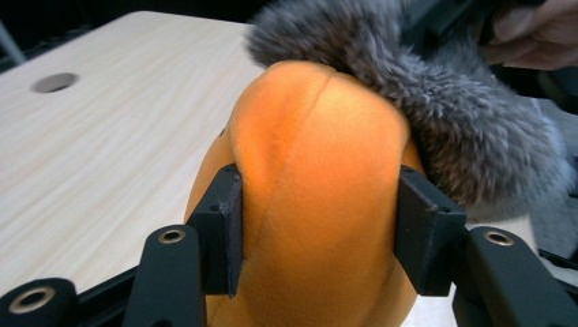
From the lens, the point at (244, 142) is about 0.090 m away.
The estimated depth of the point at (450, 120) from the camera is 0.104 m.
The point at (63, 241) sits 0.214 m from the camera.
Between the point at (191, 49) and the point at (271, 169), the nearer to the camera turns out to be the point at (271, 169).
The Euclidean distance from the point at (271, 169) to the point at (63, 241) measures 0.212 m.
The point at (325, 169) has a depth from the camera of 0.084 m.
Seen from the camera, the point at (397, 87) lies at a depth of 0.093 m.
